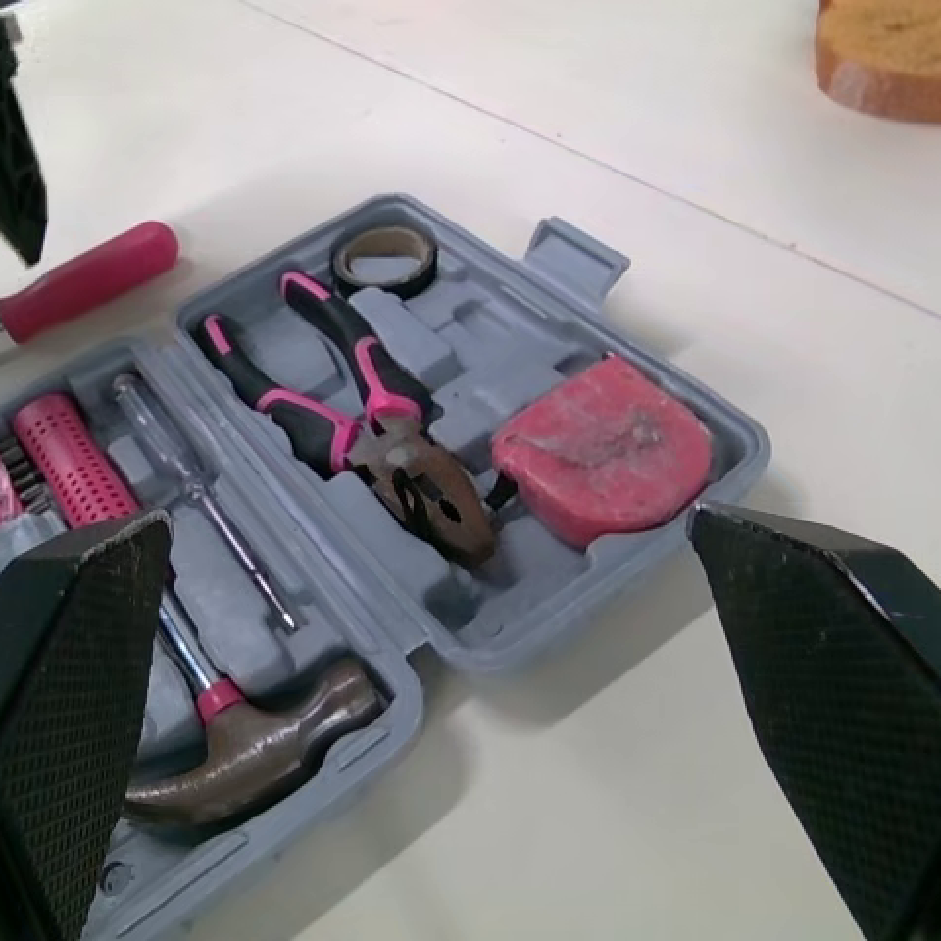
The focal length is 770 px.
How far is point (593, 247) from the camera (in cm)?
26.9
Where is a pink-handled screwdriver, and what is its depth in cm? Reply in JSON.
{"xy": [142, 253], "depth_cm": 35.0}
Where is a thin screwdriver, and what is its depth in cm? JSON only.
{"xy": [163, 445], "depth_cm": 27.0}
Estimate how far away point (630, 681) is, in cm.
20.9
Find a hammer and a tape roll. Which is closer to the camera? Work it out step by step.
Hammer: pixel (259, 753), depth: about 19.1 cm
Tape roll: pixel (391, 240), depth: about 32.7 cm
Depths: 19.1 < 32.7
Closer: hammer
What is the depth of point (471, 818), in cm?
19.5
